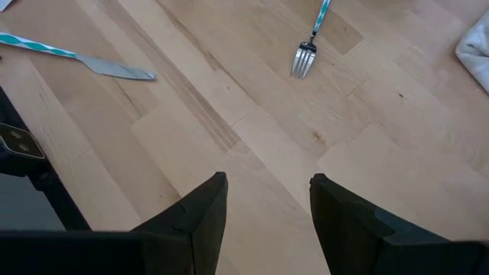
If the fork at (x=306, y=50) slid a bit rightward in the camera's view, would the room between it and the gripper become larger or smaller? Return JSON.
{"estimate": "larger"}
If a tool sweeps the fork at (x=306, y=50) rightward in the camera image, does the fork at (x=306, y=50) get closer to the teal-striped handle at (x=9, y=39)? Return JSON.
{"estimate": "no"}
